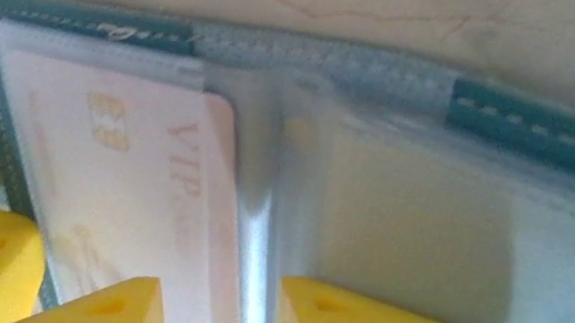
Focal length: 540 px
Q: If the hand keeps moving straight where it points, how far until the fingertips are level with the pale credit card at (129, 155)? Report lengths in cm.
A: Close to 2.1 centimetres.
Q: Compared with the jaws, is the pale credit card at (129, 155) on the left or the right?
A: I'd say left.
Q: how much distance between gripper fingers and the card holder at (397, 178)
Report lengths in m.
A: Distance is 0.038 metres.
